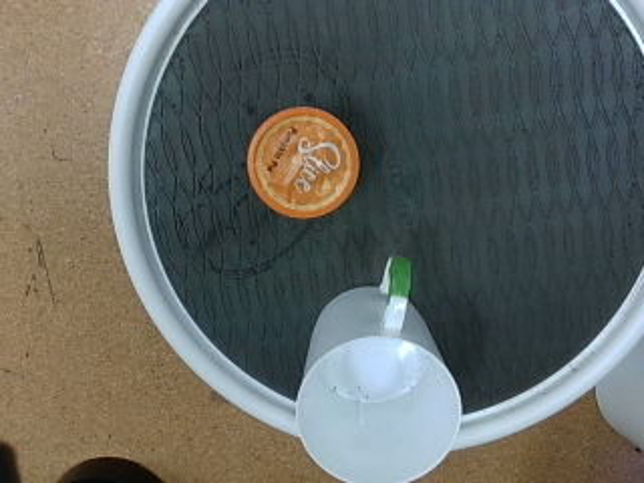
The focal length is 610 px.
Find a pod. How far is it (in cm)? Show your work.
Position in the image: (302, 159)
Opposite edges: (248, 163), (359, 163)
Span in pixels = 359 − 248 = 111 px
Real span ≈ 5.0 cm
Distance from the camera = focal length × real span ÷ span in pixels = 610 × 5.0 ÷ 111 = 27.5 cm
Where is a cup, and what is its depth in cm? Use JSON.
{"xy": [373, 413], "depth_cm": 33.3}
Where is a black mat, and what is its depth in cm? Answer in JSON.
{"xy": [484, 141], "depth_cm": 31.8}
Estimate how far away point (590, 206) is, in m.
0.325
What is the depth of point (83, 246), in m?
0.521
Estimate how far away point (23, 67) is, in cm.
47.9
